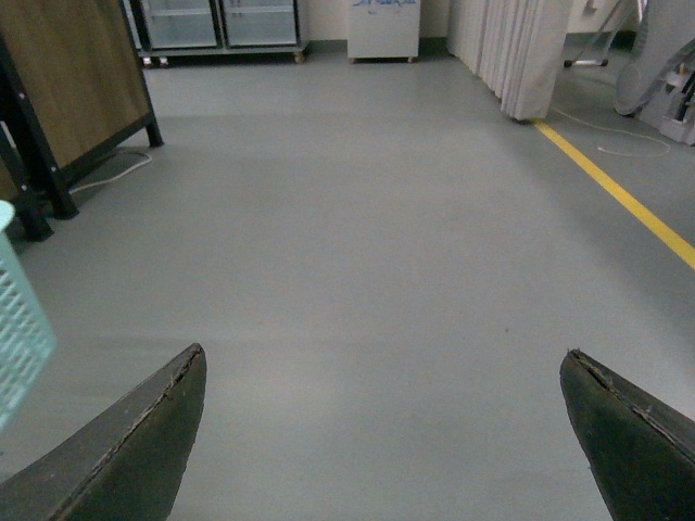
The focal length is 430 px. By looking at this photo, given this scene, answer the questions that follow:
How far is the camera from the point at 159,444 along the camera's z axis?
7.9cm

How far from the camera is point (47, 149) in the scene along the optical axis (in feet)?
4.225

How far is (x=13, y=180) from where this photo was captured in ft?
3.930

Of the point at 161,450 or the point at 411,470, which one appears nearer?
the point at 161,450

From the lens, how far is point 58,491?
0.195ft

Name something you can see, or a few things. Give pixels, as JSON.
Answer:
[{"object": "white curtain", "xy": [521, 55]}]

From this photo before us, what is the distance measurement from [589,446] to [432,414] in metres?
0.703

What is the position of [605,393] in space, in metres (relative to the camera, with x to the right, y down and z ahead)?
(0.050, 0.025, 0.084)

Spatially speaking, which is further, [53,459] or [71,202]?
[71,202]

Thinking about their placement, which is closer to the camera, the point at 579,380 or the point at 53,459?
the point at 53,459

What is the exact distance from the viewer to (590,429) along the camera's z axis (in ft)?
0.289

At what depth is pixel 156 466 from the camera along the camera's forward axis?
0.078 metres

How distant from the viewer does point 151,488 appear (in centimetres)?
7.7

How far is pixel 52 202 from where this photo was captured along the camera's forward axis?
1348 millimetres

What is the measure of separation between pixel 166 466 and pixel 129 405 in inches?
0.60

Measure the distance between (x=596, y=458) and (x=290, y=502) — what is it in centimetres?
64.2

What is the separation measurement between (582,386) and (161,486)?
8.7cm

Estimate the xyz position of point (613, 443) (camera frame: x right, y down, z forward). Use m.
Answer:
(0.051, 0.034, 0.082)
